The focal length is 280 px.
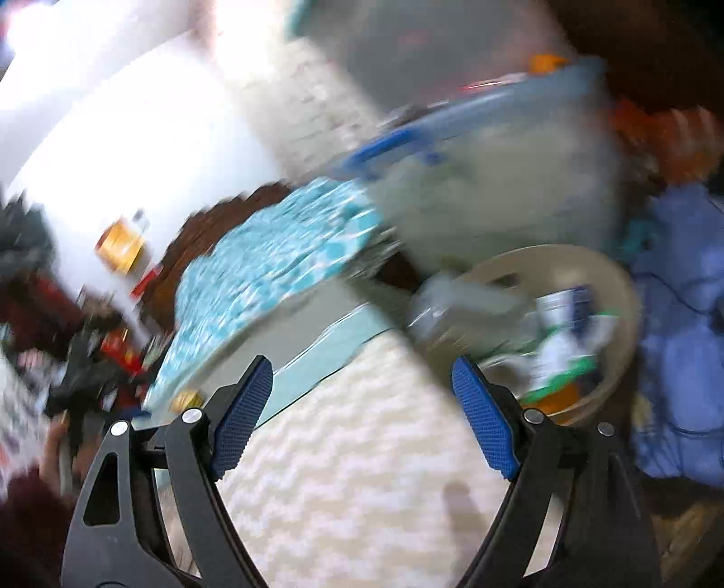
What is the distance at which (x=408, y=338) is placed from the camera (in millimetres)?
273

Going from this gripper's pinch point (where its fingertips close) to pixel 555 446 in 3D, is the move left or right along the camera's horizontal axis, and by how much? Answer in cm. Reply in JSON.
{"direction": "right", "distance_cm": 5.1}

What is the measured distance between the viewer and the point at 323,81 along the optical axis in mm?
1134

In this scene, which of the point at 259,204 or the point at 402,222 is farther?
the point at 259,204

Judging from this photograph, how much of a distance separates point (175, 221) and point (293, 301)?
209.4 cm

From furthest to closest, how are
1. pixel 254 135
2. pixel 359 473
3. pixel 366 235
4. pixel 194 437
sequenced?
pixel 254 135 > pixel 366 235 > pixel 359 473 > pixel 194 437

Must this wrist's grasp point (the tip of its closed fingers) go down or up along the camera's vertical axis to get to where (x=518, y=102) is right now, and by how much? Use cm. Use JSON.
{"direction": "up", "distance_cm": 19.3}

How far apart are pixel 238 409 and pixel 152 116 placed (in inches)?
113.89

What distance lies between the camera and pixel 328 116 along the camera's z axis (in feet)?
4.383

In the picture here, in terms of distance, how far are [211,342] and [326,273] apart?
33.5 cm

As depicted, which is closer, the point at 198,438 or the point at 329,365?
the point at 198,438

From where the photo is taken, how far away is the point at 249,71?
1.465 m

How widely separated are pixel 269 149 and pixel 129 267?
5.212 feet

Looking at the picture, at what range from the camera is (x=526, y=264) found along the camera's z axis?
0.913ft

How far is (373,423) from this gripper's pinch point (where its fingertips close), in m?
0.097

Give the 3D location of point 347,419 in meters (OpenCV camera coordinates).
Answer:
(-0.012, 0.108, 0.219)

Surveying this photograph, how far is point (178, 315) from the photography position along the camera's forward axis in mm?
1697

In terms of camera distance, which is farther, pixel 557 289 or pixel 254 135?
pixel 254 135

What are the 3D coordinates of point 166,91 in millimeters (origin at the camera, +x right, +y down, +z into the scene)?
(-1806, -1858, 1583)

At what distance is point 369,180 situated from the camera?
0.384m

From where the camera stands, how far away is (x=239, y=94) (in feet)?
5.945

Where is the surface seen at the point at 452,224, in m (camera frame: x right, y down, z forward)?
(0.127, -0.094, 0.368)

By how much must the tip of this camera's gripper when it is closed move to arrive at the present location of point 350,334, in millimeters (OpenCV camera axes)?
(-14, 13, 198)

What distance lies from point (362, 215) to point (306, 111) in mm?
1221

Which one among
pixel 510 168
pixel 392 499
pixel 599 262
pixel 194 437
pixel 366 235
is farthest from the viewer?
pixel 366 235

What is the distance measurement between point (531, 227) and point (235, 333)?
0.556 meters

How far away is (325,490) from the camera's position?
0.552 feet
